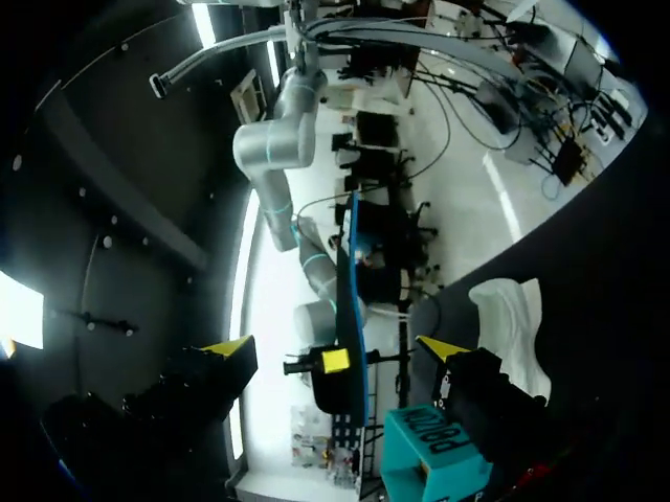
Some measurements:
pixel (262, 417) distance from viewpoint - 8.5 feet.
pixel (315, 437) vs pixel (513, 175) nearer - Pixel (513, 175).
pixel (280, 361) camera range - 9.5 feet.
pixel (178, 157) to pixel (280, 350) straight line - 10.6 feet.
